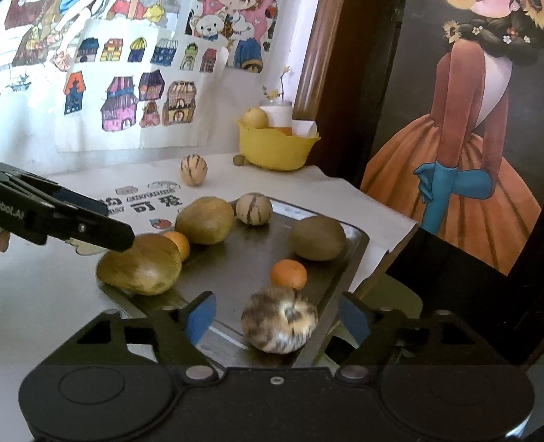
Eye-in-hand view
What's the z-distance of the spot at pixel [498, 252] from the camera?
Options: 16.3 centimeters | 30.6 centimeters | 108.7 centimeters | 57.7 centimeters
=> 57.7 centimeters
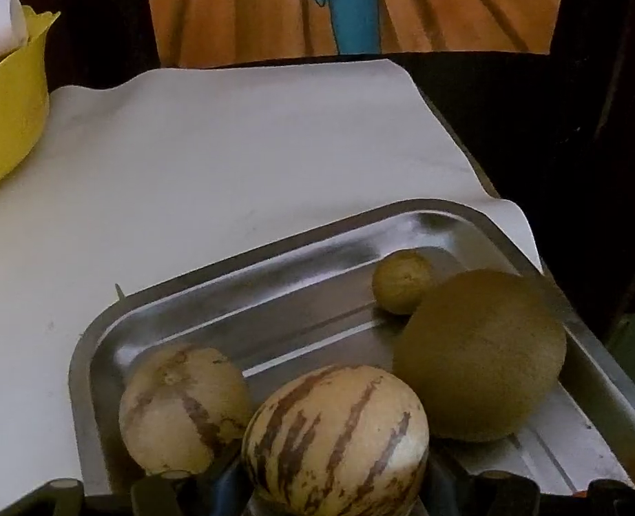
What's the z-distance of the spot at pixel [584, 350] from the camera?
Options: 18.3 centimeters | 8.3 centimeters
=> 18.3 centimeters
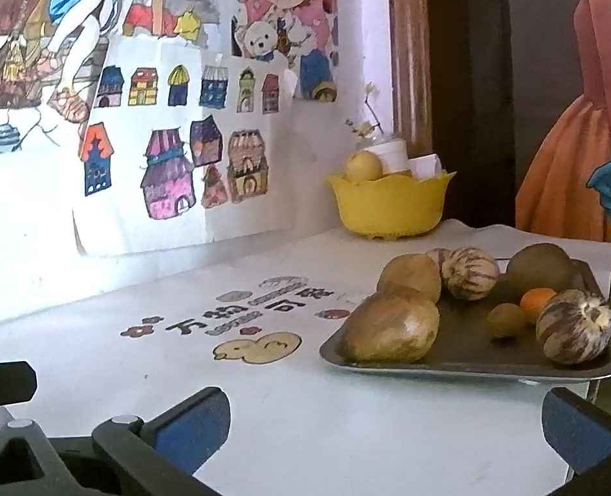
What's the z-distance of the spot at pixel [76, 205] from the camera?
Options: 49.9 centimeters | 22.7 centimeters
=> 49.9 centimeters
